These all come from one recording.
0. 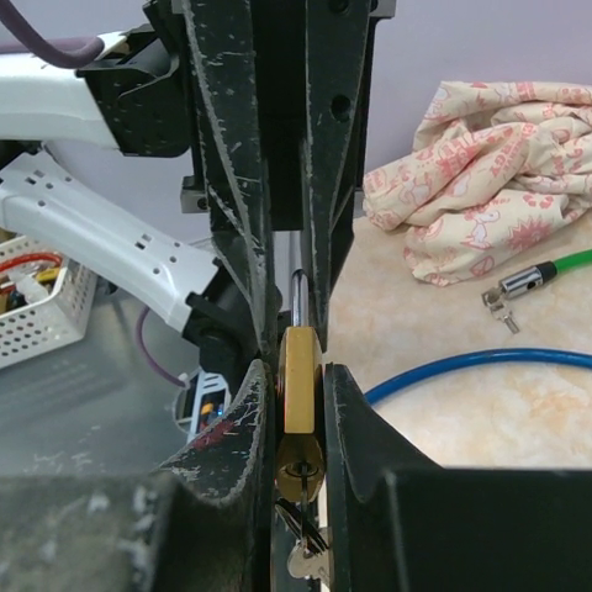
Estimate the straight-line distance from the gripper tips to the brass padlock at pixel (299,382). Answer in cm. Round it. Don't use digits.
three centimetres
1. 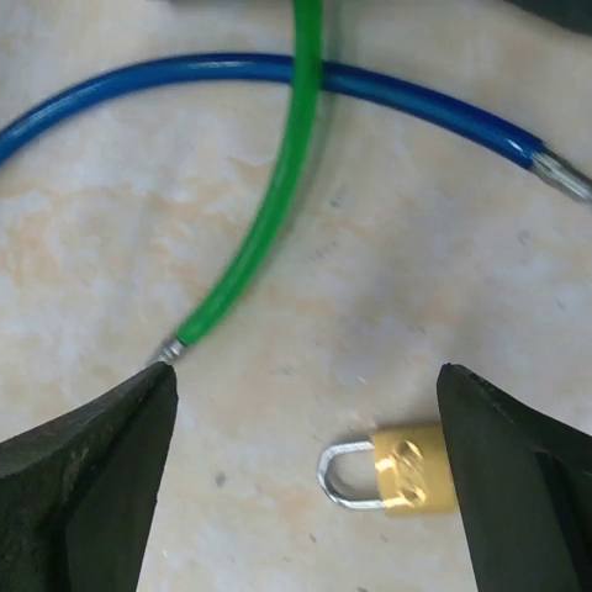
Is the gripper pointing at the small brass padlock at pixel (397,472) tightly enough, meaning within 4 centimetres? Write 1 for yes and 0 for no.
0
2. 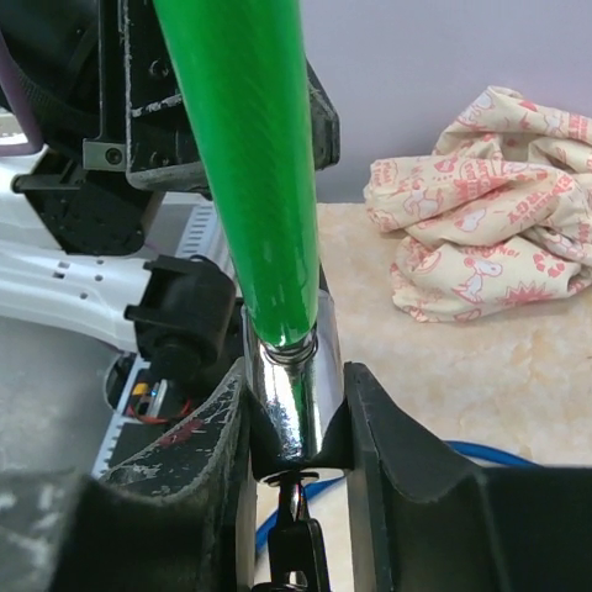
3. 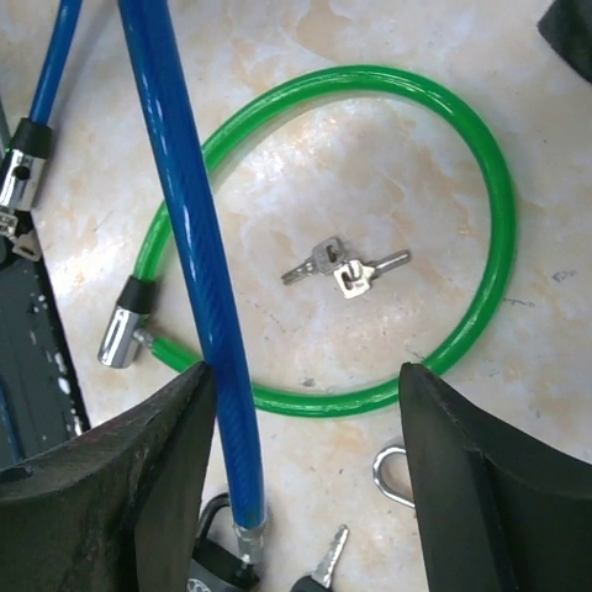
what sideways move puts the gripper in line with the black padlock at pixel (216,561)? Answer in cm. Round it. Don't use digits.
left by six centimetres
